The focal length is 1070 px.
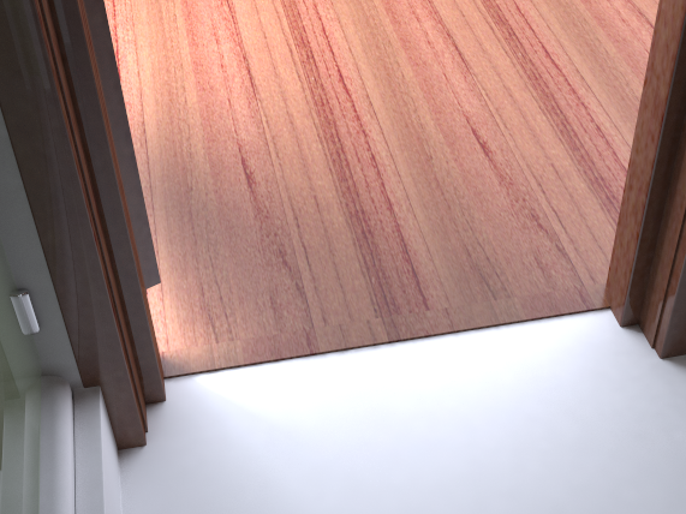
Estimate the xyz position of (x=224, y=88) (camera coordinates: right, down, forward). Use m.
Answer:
(-0.23, -0.33, 2.15)

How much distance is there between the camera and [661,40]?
134cm

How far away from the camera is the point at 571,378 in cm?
152

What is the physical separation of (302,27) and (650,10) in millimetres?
762

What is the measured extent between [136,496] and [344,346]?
0.38 meters

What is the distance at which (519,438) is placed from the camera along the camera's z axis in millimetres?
1439

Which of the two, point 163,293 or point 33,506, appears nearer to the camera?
point 33,506

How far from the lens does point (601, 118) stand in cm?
203

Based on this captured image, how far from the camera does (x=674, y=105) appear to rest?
1351 millimetres

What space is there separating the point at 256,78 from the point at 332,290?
2.15 feet

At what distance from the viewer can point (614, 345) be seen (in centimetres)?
157

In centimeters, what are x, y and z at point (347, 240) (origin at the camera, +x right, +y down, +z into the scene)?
(1, -3, 177)

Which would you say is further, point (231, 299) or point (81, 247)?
point (231, 299)

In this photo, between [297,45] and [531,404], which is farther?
[297,45]

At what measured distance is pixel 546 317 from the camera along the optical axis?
1.62 meters

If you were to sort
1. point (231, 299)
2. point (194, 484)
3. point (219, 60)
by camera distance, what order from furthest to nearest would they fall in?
point (219, 60)
point (231, 299)
point (194, 484)

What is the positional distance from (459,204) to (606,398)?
0.48 metres

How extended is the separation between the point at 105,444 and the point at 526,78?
1211 mm

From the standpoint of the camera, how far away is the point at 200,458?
1.43 m

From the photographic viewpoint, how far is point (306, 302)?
1.66m

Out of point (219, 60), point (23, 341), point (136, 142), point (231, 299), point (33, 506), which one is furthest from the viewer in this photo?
point (219, 60)

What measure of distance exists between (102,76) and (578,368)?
0.77m

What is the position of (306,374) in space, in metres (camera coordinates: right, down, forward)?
(-0.05, 0.17, 1.55)
